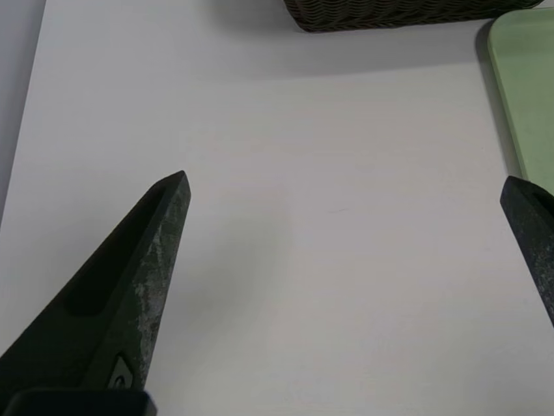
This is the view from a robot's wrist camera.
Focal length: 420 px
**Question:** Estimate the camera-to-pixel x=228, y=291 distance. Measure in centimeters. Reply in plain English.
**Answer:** Somewhere near 32.0 cm.

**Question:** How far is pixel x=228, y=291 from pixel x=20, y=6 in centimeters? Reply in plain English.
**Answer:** roughly 35.2 cm

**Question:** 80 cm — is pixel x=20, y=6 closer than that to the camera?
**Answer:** yes

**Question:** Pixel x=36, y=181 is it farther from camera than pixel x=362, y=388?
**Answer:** yes

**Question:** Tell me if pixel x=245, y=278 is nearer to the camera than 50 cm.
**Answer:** yes

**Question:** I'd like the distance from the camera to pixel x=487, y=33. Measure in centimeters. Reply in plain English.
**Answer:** The depth is 37.0 cm.

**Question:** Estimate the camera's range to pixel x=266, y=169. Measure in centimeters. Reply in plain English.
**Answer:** Somewhere near 35.1 cm.

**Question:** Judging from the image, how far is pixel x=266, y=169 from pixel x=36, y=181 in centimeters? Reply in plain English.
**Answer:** Roughly 19.9 cm in a straight line.

